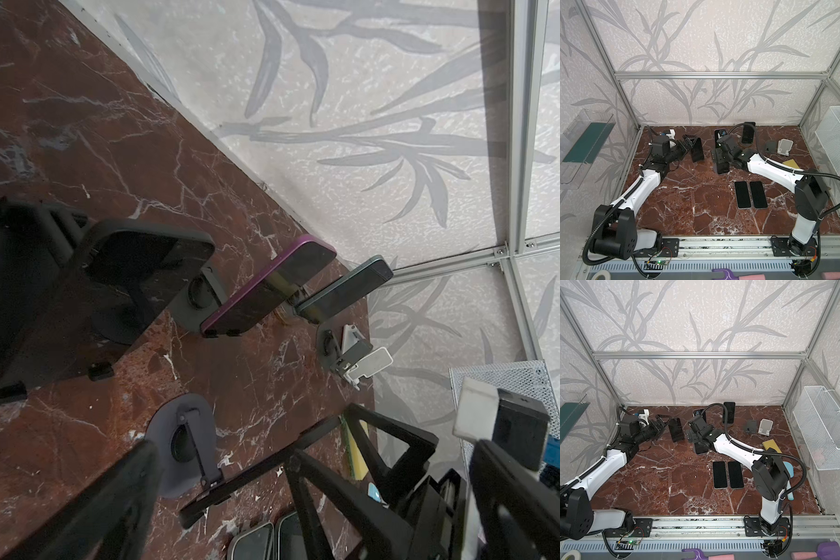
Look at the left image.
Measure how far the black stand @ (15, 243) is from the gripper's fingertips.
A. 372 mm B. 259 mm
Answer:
B
